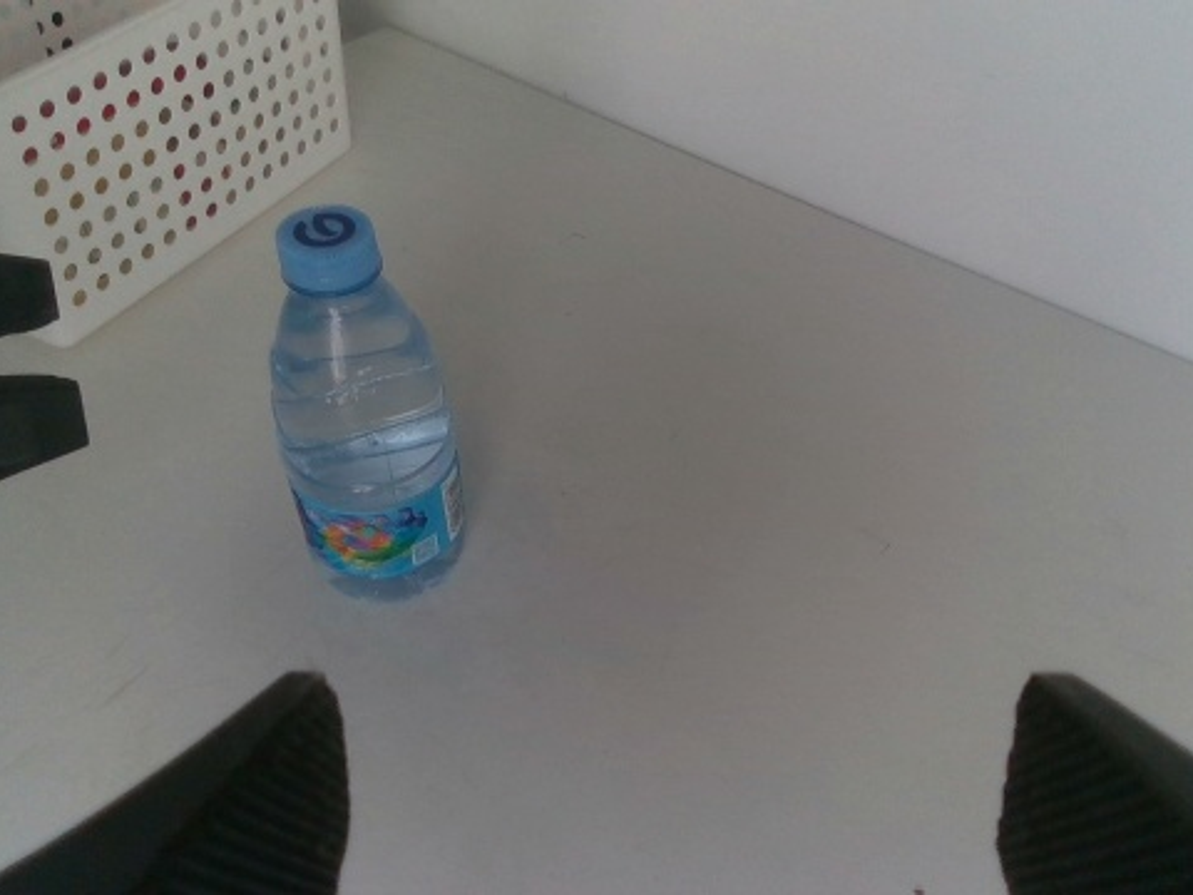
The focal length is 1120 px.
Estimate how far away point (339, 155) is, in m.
0.72
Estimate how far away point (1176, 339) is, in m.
0.58
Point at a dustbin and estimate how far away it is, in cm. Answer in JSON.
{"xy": [123, 125], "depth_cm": 54.4}
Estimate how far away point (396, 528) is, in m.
0.42
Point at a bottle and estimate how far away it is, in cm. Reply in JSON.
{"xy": [364, 426], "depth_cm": 38.9}
